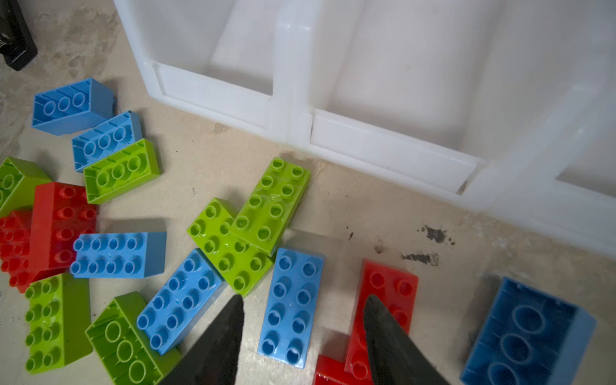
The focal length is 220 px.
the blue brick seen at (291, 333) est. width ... 1.3 in
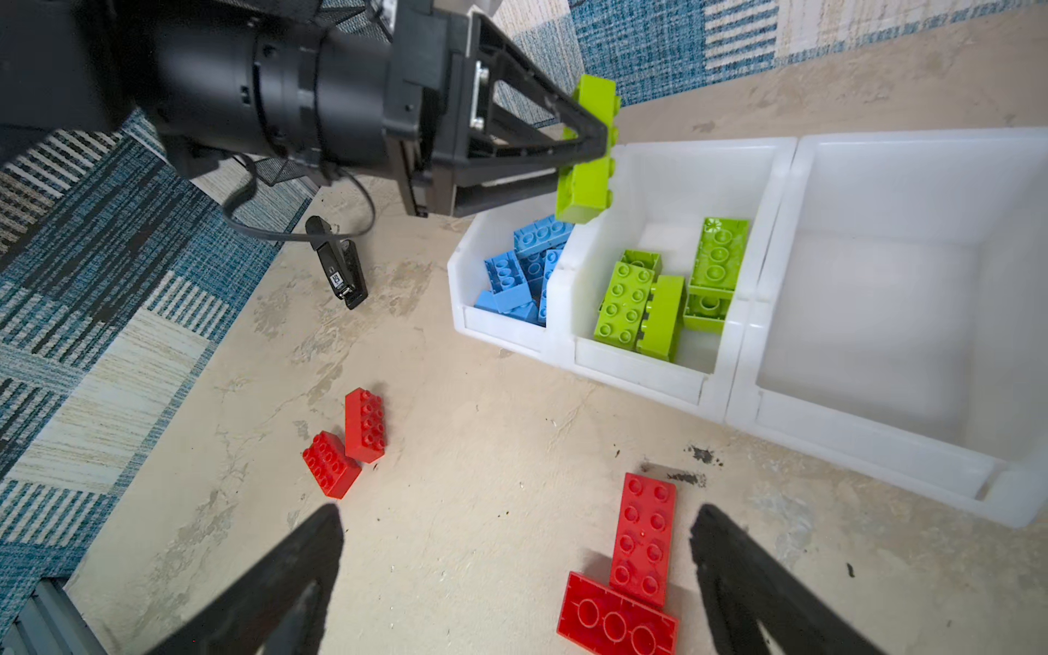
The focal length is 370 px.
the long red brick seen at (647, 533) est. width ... 1.3 in
